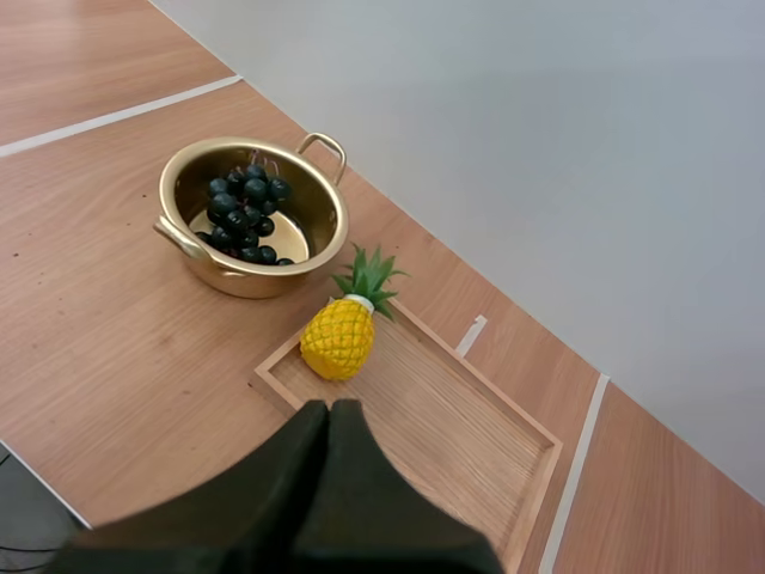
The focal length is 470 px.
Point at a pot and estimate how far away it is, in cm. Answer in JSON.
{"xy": [252, 279], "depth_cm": 39.2}
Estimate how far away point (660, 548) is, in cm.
45.5
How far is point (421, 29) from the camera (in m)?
0.461
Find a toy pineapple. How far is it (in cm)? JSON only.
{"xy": [337, 339], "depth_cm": 37.0}
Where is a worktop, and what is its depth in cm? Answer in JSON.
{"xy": [109, 324], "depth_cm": 37.1}
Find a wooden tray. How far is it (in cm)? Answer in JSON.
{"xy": [466, 444], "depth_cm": 42.7}
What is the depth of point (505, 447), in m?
0.442
